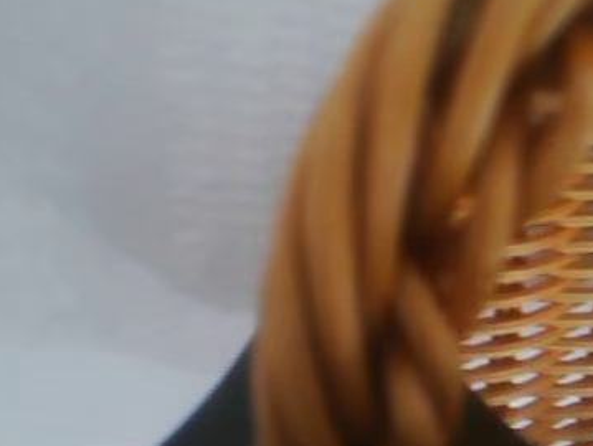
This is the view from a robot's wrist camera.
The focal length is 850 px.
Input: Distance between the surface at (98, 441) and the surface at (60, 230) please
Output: ~5.8 cm
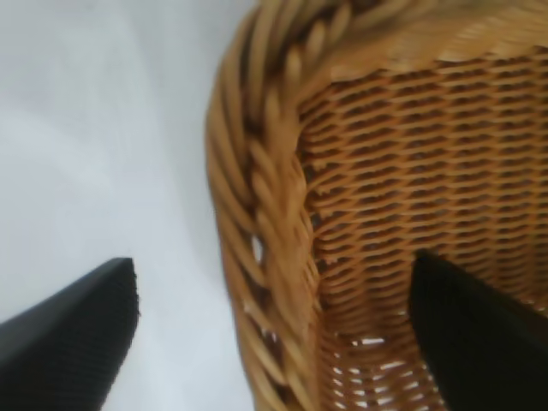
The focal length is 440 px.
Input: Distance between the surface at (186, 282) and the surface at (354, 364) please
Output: ~8.3 cm
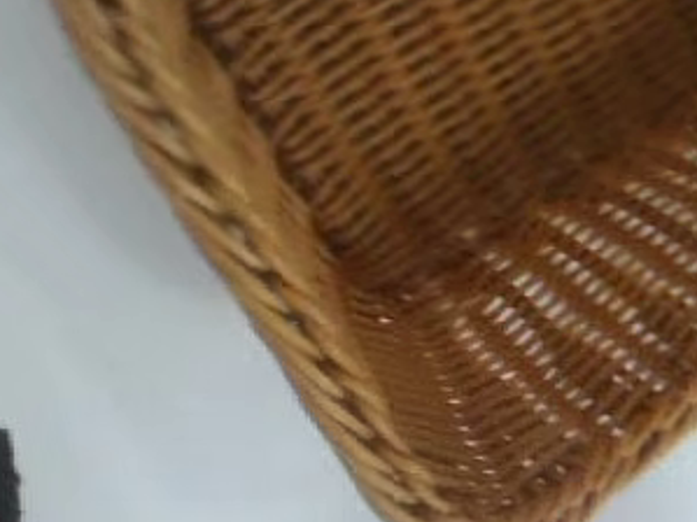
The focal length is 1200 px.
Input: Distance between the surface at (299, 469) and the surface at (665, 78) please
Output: ~16.2 cm
